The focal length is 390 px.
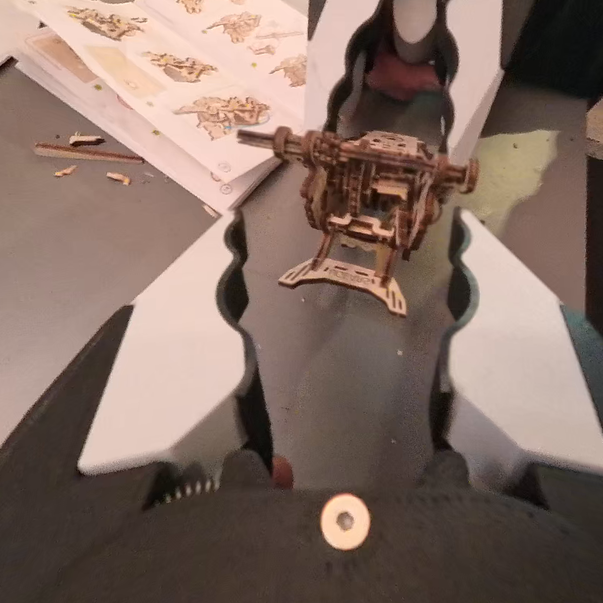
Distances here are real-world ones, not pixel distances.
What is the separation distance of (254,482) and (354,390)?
14.6 centimetres

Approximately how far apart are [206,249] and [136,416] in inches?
2.02

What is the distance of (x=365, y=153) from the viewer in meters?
0.143

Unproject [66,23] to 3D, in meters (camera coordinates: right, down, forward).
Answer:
(-0.129, -0.155, 0.214)

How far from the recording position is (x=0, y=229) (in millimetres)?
212

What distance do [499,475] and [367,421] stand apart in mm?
136

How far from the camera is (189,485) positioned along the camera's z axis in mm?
73

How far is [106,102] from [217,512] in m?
0.249

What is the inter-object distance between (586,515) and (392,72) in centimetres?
24.2

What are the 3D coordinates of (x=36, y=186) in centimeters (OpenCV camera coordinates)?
(-13.9, -6.4, 22.0)

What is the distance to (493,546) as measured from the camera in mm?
49

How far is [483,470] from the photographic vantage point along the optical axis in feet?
0.225

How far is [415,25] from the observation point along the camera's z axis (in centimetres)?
18.5

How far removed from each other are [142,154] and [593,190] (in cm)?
32.4

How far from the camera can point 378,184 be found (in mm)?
164

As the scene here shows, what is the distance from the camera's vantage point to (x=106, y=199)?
0.728 ft

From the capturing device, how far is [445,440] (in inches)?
3.00

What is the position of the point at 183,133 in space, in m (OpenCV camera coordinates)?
(-0.063, -0.092, 0.209)
